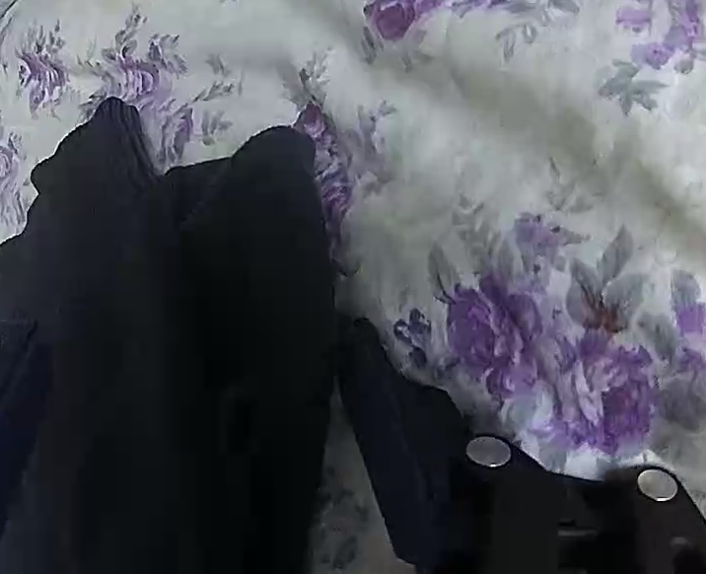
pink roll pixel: Can't see any pink roll
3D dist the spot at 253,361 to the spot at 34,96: 24.1 cm
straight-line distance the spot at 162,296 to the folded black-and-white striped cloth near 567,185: Folded black-and-white striped cloth not found
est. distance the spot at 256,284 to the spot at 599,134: 7.5 cm
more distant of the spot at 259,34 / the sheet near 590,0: The spot at 259,34
